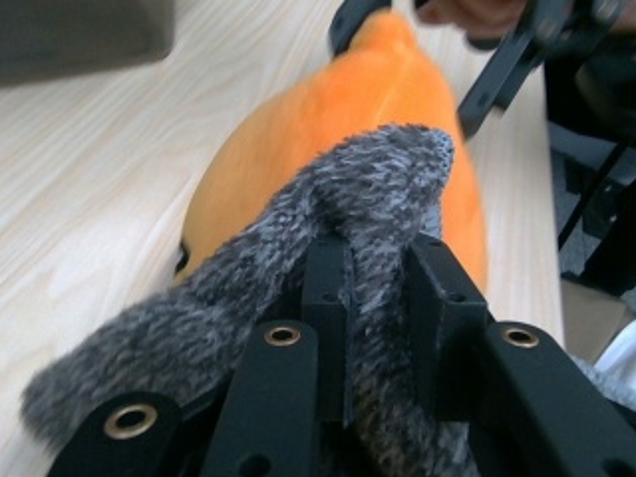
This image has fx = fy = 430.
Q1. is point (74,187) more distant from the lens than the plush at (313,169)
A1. Yes.

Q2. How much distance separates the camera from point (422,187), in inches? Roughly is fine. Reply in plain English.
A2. Point (422,187) has a depth from the camera of 4 in.

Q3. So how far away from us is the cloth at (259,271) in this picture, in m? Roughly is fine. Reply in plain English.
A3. Seen from the camera, the cloth at (259,271) lies at a depth of 0.09 m.

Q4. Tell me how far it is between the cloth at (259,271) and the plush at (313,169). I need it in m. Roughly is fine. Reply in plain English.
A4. The segment joining the cloth at (259,271) and the plush at (313,169) has a length of 0.03 m.

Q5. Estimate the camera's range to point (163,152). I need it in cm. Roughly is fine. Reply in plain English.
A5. Point (163,152) has a depth from the camera of 26 cm.

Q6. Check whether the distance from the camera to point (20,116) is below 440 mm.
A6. Yes.

